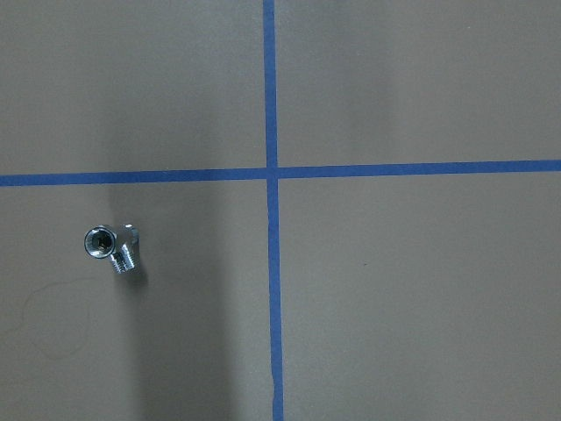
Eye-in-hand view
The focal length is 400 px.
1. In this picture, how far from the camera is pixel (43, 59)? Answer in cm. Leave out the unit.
35.7
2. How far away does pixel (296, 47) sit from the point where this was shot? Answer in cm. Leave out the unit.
35.7
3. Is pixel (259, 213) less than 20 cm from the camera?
No.
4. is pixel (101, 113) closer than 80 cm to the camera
Yes.
